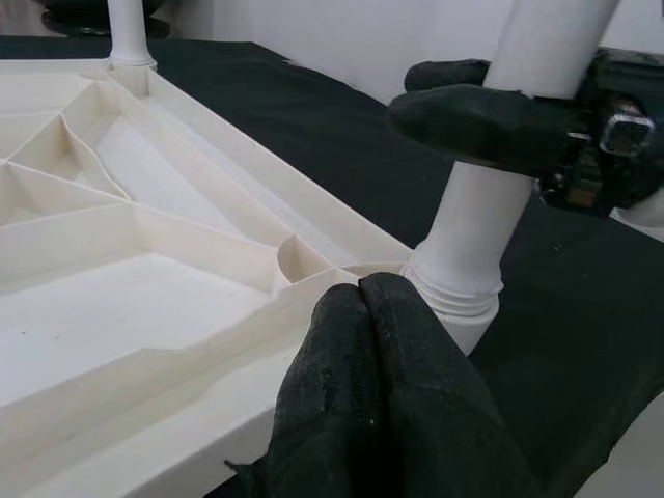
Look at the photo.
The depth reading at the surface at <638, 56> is 5.8 inches.
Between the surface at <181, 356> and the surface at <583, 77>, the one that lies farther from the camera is the surface at <181, 356>.
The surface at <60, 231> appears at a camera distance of 8.3 inches.
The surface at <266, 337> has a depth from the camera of 7.6 inches.
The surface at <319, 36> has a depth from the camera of 32.0 inches.
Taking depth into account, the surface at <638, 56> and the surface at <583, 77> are 1.0 inches apart.
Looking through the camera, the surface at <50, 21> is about 36.8 inches away.
